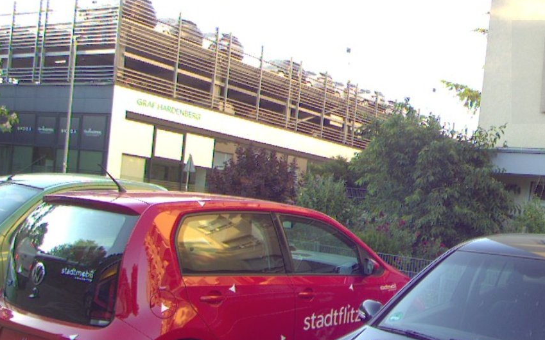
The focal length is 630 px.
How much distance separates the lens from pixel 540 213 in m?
10.3

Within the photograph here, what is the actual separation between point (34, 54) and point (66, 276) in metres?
40.3

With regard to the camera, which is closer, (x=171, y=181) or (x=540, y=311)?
(x=540, y=311)

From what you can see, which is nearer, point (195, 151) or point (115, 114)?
point (115, 114)

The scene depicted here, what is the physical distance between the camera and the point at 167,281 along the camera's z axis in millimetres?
3847

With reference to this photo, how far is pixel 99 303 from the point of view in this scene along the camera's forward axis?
3806 mm

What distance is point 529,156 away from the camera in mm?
11877

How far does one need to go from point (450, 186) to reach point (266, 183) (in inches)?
158

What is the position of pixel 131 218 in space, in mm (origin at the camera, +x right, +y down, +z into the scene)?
(-783, 279, 3872)

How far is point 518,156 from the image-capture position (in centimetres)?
1207

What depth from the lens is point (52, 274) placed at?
156 inches

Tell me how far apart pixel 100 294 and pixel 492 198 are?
382 inches

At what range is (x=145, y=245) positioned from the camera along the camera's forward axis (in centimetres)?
383

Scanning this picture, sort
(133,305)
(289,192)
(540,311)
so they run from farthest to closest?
1. (289,192)
2. (540,311)
3. (133,305)

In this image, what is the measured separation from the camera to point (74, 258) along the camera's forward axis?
401 cm

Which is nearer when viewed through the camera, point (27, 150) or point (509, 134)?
point (509, 134)

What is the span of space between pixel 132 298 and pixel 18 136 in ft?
108

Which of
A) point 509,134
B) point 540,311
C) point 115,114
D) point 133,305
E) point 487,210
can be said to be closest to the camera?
point 133,305

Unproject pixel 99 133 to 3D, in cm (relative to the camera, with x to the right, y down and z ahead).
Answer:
(-735, -140, 3062)

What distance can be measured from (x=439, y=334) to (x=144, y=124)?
95.2ft

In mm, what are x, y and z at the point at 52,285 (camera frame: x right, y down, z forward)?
(-1260, 671, 4030)

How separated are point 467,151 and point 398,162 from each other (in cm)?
142

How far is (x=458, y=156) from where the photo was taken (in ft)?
40.2
